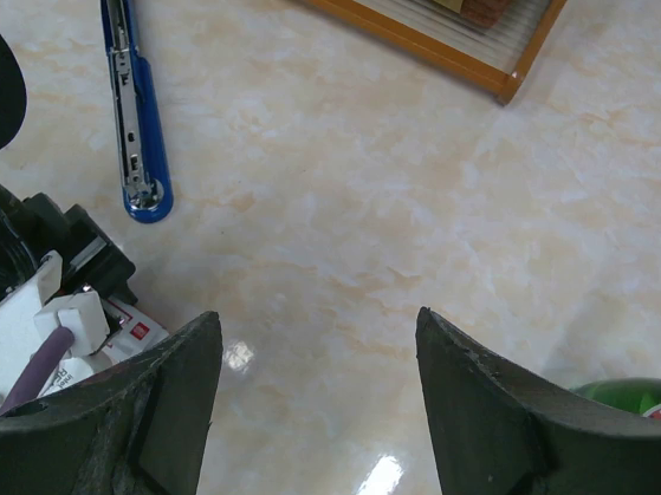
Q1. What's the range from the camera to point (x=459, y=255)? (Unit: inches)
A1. Somewhere near 14.3 in.

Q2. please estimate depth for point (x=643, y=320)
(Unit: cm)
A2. I'd say 35.1 cm.

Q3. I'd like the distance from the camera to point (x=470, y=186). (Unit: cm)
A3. Depth: 38.3 cm.

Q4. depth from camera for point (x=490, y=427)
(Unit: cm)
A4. I'd estimate 8.4 cm.

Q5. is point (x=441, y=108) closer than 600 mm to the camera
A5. yes

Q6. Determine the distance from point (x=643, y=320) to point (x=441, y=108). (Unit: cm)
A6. I get 23.6 cm.

